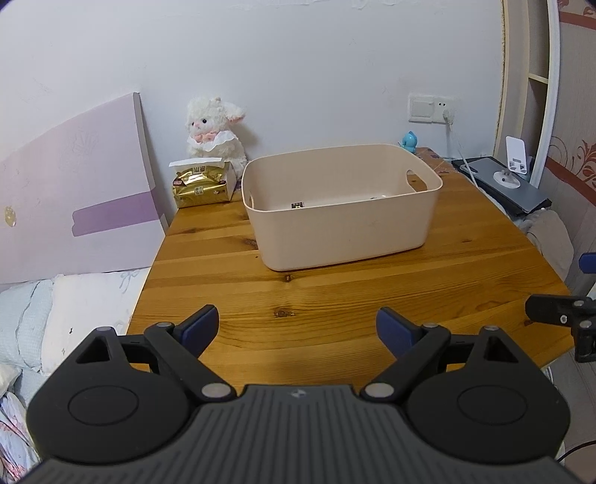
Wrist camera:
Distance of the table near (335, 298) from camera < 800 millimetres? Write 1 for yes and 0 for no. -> 1
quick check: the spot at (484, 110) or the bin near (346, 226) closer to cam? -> The bin near (346, 226)
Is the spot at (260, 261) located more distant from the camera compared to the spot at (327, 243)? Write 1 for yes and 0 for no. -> 1
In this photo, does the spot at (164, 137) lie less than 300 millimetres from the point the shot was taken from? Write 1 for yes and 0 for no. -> 0
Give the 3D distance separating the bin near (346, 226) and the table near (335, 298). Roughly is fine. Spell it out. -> One hundred millimetres
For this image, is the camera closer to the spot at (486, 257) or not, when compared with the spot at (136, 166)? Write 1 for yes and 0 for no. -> 1
